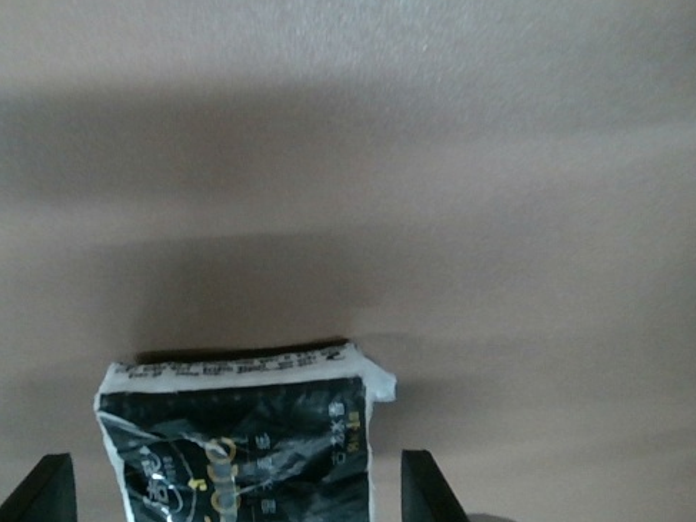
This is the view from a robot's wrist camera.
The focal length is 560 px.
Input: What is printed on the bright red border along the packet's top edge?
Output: The border is white, not red; it has small dark print.
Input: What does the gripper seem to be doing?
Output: It seems to be reaching for a packet lying on a plain surface, with one jaw on either side of it.
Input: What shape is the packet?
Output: It is roughly rectangular, with the bottom cut off by the edge of the photo.
